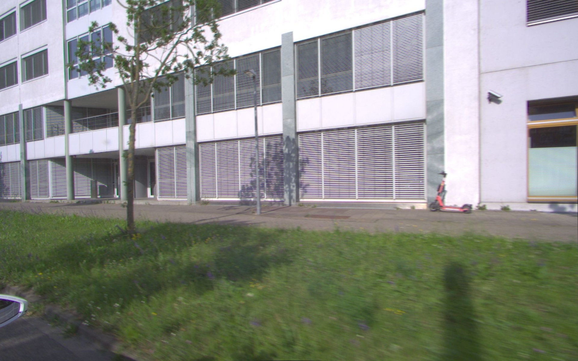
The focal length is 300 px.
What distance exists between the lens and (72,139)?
1919 cm

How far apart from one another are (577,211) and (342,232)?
7.54 m

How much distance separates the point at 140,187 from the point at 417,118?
17694 mm

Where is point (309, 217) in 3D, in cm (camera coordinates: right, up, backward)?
(61, -89, -878)

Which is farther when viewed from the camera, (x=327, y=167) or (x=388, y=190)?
(x=327, y=167)

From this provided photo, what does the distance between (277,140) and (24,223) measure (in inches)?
365

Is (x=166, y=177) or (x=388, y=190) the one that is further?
(x=166, y=177)

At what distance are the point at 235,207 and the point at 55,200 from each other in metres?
15.0

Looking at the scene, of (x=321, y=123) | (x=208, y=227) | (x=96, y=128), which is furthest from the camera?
(x=96, y=128)

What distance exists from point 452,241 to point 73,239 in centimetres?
780

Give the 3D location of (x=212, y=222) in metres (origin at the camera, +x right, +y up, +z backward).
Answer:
(-1.91, -0.88, -7.38)

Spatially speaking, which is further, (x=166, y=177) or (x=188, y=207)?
(x=166, y=177)

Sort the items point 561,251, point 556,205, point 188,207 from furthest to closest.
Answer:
1. point 188,207
2. point 556,205
3. point 561,251

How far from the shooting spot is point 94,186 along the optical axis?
2101 cm

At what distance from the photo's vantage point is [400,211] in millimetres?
9577

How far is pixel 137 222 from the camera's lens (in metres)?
7.90

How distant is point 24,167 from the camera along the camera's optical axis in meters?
21.6

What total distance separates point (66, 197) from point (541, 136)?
96.0ft

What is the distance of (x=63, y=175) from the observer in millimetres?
20961

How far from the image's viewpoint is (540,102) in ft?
28.7

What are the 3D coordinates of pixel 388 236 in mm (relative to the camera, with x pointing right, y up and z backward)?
(1748, -846, -5198)

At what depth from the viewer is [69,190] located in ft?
63.5

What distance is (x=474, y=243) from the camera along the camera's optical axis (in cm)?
459
